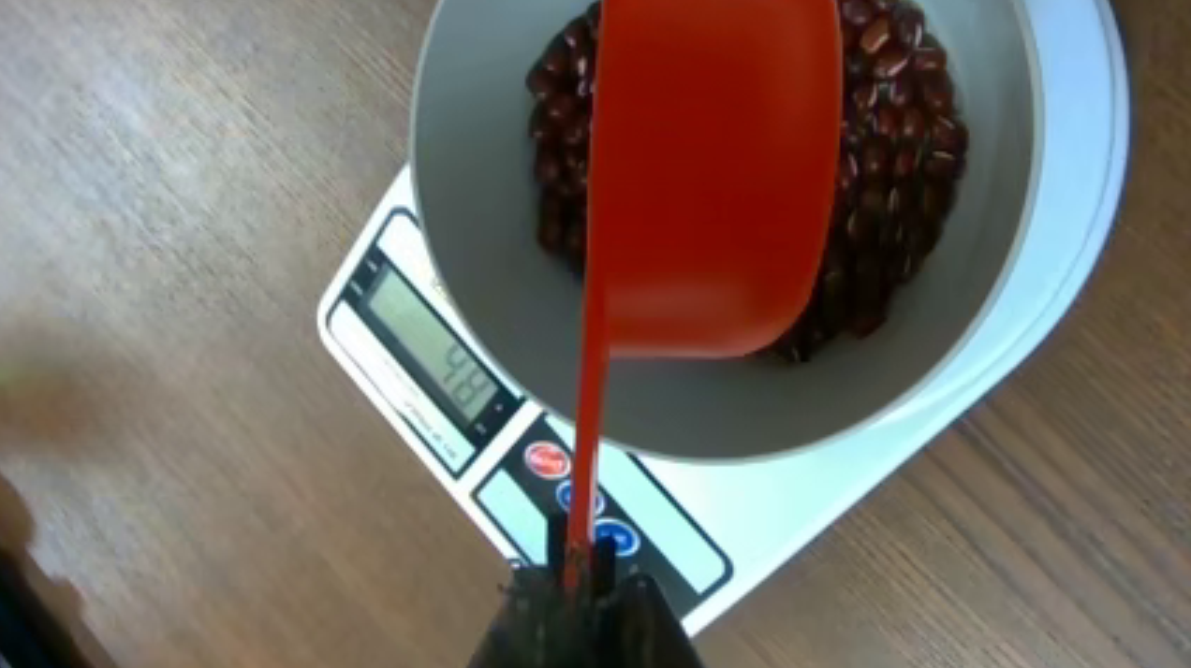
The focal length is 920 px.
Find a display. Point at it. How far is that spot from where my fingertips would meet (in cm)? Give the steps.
Where the fingertips would meet: at (599, 617), depth ≈ 9.5 cm
Display: at (436, 352), depth ≈ 27.6 cm
Forward = object depth − fingertip depth = 27.6 − 9.5 = 18.1 cm
Right of the fingertips ≈ -5.0 cm
Down from the fingertips ≈ -1.4 cm
Total distance = √(forward² + right² + down²) = √(18.1² + (-5.0)² + (-1.4)²) = 18.8 cm
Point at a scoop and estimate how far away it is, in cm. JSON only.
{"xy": [717, 32], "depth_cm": 8.9}
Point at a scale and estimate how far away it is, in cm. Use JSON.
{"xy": [706, 523], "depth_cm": 24.2}
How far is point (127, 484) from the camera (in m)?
0.367
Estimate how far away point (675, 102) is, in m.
0.088
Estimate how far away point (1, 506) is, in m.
0.403
